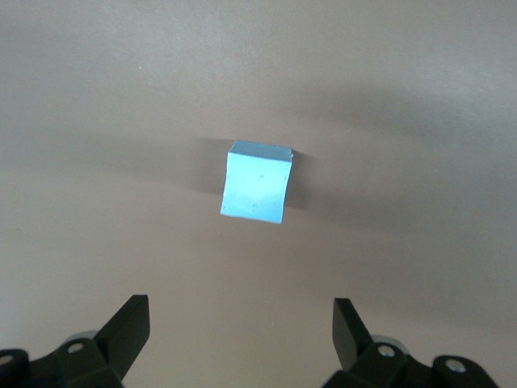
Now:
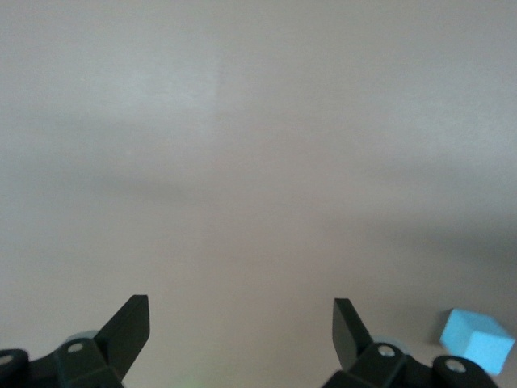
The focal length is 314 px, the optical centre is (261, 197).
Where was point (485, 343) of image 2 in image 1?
out of view
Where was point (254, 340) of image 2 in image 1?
out of view
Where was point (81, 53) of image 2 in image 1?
[146, 23]
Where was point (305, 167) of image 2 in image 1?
[479, 214]
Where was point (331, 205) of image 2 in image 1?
[502, 262]
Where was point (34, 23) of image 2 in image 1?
out of view
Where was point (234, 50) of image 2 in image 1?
[410, 35]
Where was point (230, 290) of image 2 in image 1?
hidden
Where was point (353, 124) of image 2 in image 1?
out of view
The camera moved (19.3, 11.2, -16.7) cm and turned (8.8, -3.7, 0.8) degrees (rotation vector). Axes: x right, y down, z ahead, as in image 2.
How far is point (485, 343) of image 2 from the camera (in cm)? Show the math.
Same point in image 1: out of view, so can't triangulate
Depth ≈ 43.5 cm
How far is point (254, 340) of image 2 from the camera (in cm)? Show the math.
Same point in image 1: out of view, so can't triangulate
Depth ≈ 56.4 cm
